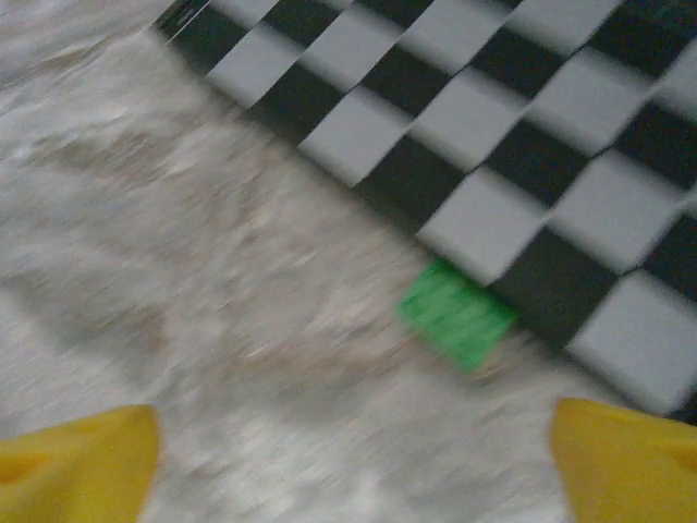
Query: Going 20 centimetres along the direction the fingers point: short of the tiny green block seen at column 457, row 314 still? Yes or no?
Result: No.
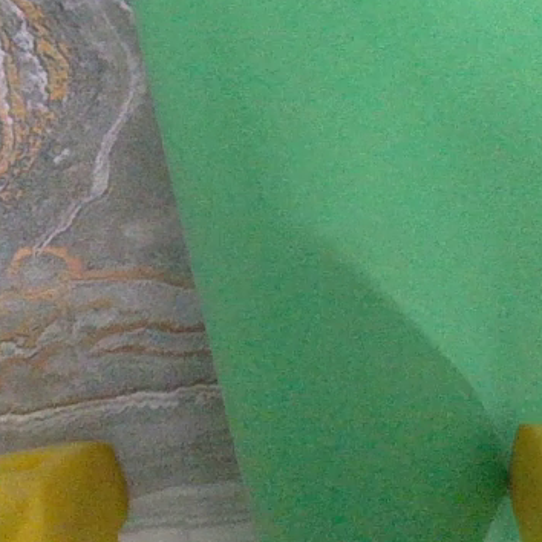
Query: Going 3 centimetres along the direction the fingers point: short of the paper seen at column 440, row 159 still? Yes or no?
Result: No.
